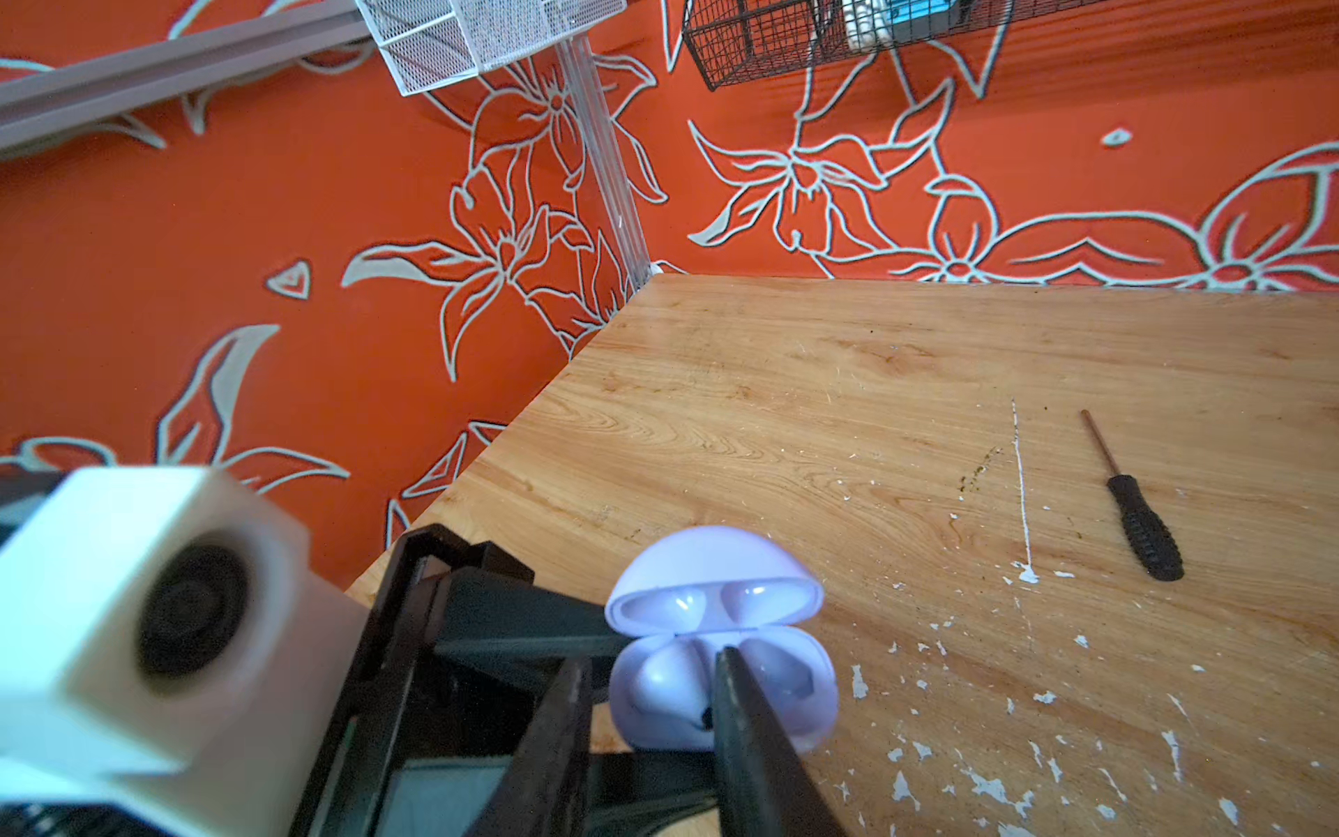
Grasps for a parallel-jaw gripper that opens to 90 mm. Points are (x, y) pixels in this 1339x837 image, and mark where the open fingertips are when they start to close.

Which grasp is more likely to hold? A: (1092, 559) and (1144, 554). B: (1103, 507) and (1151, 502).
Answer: B

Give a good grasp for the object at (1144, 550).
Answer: [[1102, 525], [1178, 529]]

